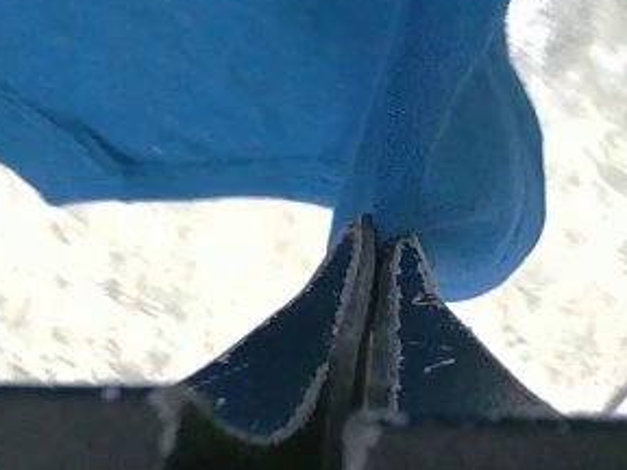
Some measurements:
Question: Estimate depth: the spot at <556, 277>.
Answer: ~32.8cm.

Question: Distance from camera: which is greater, the spot at <247, 81> or the spot at <438, 403>?
Answer: The spot at <247, 81>.

Question: Looking at this photo, what's the depth of the spot at <155, 7>?
Answer: ~27.2cm.

